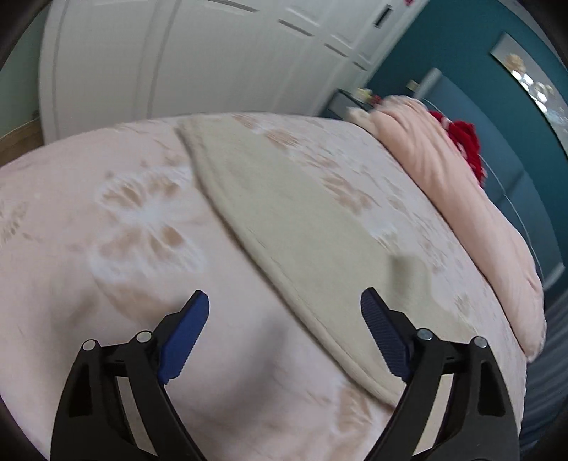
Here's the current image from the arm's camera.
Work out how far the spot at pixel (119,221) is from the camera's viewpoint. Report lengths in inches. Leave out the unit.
5.1
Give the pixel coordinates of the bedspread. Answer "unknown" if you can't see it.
(142,220)
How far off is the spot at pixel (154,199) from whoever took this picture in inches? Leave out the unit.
6.0
